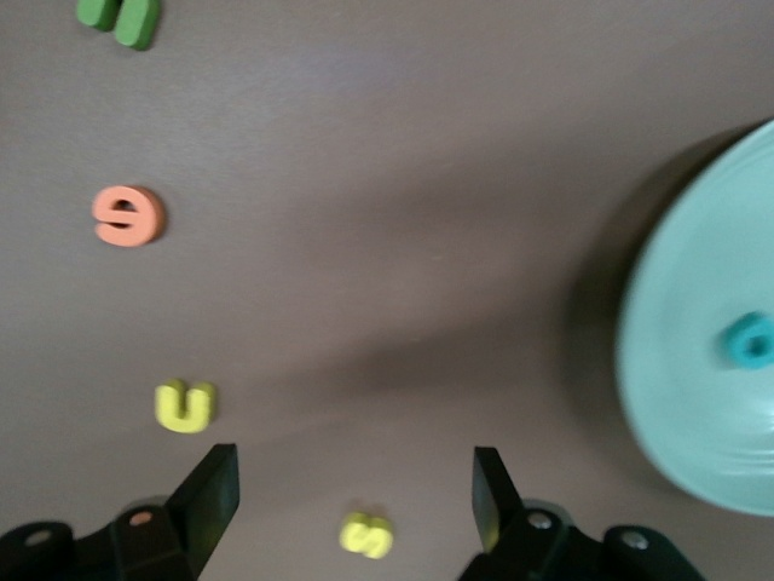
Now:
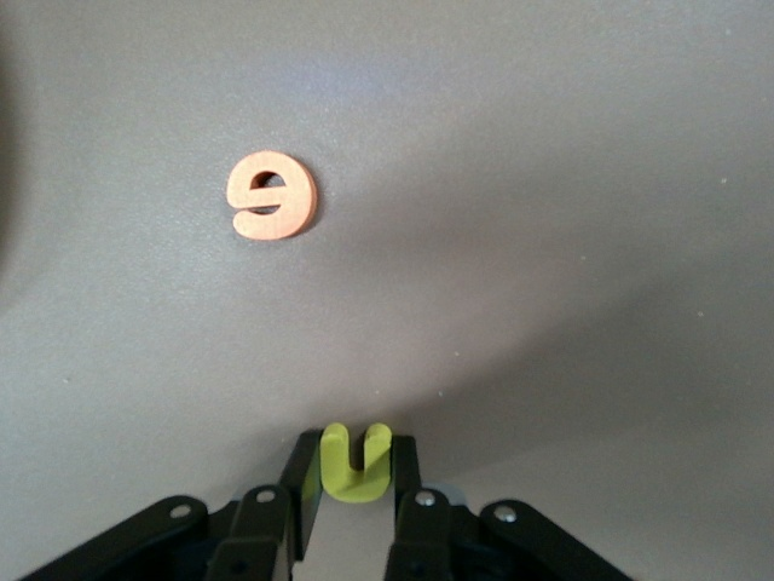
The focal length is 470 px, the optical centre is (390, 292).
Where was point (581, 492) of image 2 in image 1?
[327, 442]
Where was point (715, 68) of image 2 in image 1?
[441, 185]
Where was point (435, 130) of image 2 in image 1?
[251, 189]
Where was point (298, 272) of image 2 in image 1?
[145, 269]
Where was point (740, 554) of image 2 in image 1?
[425, 492]
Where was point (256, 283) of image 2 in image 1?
[114, 272]
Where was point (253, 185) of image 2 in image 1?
[113, 207]
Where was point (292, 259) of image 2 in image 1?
[141, 259]
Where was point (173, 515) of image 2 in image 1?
on the gripper
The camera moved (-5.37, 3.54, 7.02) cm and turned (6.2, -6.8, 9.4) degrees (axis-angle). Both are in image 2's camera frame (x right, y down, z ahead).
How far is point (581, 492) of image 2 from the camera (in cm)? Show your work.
In image 1: (327, 442)
Lens distortion: small
With the camera's turn undone = (327, 442) rotated by (-6.2, 6.8, -9.4) degrees = (412, 503)
Parallax in x = 412 - 581 = -169 px
Pixels from centre = 412 - 390 = 22 px
Depth = (focal length × move right - pixels from centre × move ahead) / parallax = (470 × (-5.37) - 22 × 7.02) / (-169) = (-2523.9 - 154.44) / (-169) = -2678.34 / (-169) = 15.8 cm
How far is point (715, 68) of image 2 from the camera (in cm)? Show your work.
In image 1: (441, 185)
Lens distortion: small
With the camera's turn undone = (441, 185) rotated by (-6.2, 6.8, -9.4) degrees = (483, 224)
Parallax in x = 483 - 715 = -232 px
Pixels from centre = 483 - 390 = 93 px
Depth = (focal length × move right - pixels from centre × move ahead) / parallax = (470 × (-5.37) - 93 × 7.02) / (-232) = (-2523.9 - 652.86) / (-232) = -3176.76 / (-232) = 13.7 cm
